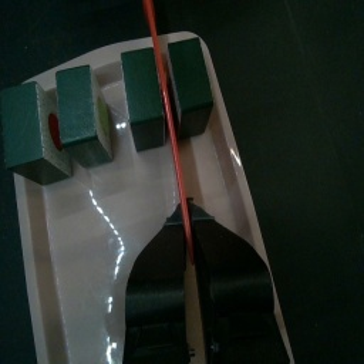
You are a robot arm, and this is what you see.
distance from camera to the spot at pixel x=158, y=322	7.1 cm
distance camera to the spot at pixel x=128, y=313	7.0 cm
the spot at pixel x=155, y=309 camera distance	7.1 cm
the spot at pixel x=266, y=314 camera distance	7.3 cm
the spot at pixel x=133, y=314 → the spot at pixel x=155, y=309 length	0.7 cm
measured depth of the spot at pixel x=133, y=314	7.0 cm
